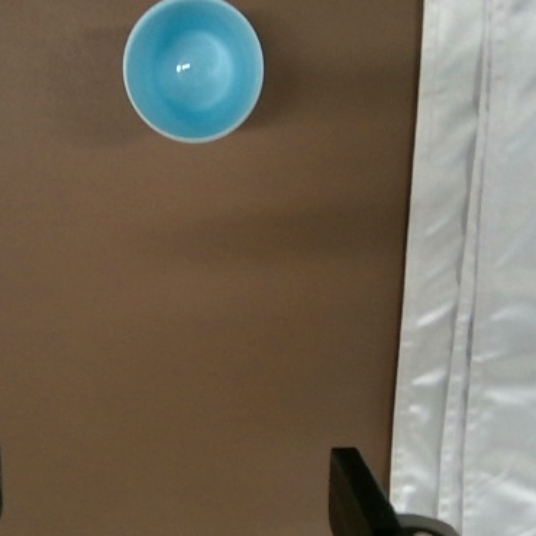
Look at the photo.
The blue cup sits 11.3 inches from the gripper's fingertips.
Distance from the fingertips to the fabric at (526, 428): 16.4 inches.
